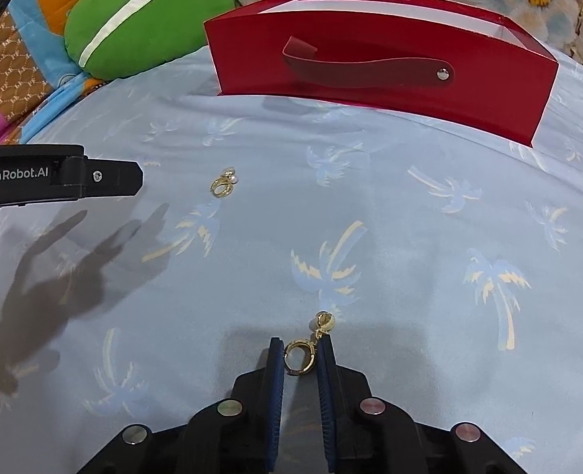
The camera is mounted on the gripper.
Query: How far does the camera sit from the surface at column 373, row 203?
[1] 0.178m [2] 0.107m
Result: [1]
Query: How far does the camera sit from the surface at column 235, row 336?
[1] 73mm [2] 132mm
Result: [2]
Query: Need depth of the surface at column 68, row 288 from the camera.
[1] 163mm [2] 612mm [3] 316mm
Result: [1]
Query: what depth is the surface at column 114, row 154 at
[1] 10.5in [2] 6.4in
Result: [1]
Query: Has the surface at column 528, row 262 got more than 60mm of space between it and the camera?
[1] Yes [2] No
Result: [1]
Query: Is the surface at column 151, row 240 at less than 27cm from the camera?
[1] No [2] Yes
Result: [2]
